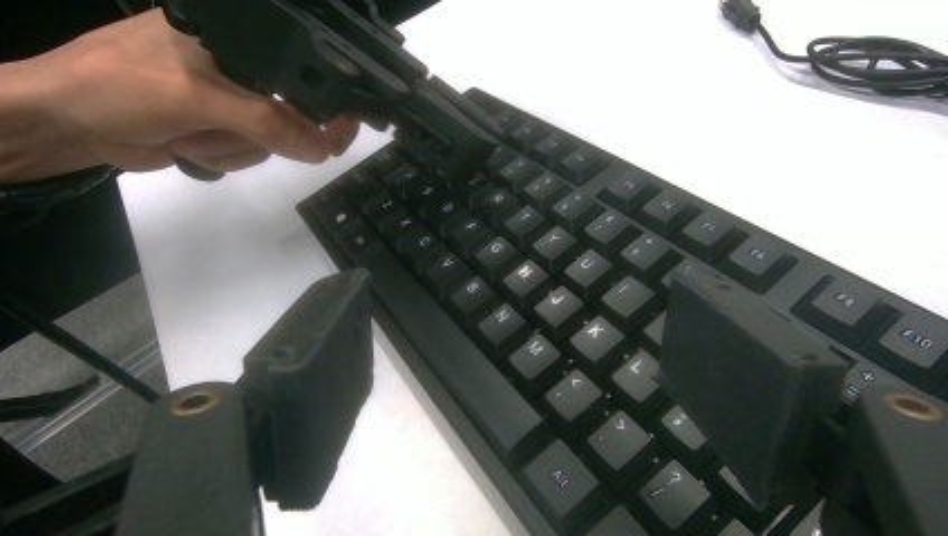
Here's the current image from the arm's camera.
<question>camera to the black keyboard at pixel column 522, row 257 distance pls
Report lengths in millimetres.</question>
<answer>~195 millimetres</answer>
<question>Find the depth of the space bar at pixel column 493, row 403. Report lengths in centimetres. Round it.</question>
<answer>~16 centimetres</answer>
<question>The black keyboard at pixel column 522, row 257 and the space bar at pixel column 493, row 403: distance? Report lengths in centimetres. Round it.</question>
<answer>~6 centimetres</answer>
